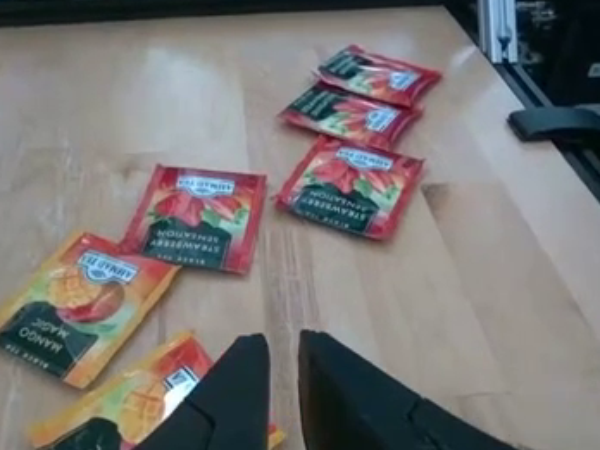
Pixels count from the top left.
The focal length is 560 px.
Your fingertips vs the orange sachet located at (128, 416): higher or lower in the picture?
Higher
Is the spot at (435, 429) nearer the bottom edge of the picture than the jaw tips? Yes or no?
Yes
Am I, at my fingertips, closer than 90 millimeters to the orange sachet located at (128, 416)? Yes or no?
No
